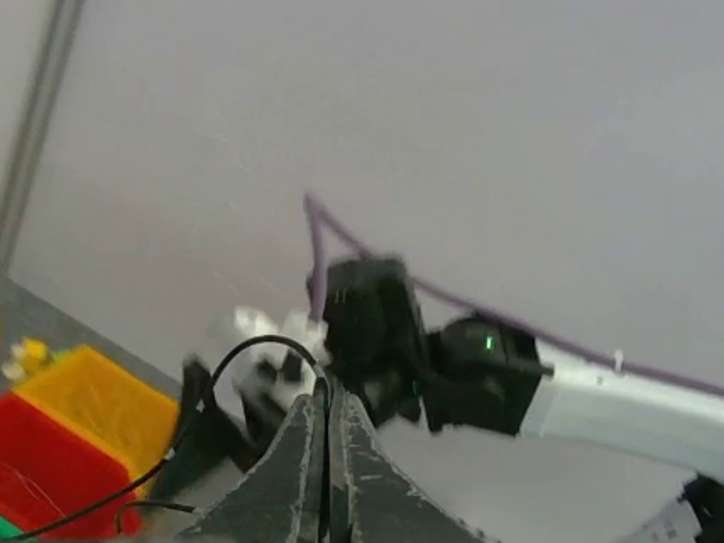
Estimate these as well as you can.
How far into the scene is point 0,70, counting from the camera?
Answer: Estimated at 0.844 metres.
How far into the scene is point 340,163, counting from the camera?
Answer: Estimated at 0.865 metres.
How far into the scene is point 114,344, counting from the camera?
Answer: Estimated at 0.955 metres.
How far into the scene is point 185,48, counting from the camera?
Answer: Estimated at 0.867 metres.
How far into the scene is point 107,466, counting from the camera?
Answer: Estimated at 0.679 metres.
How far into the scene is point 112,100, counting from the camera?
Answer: Estimated at 0.910 metres.
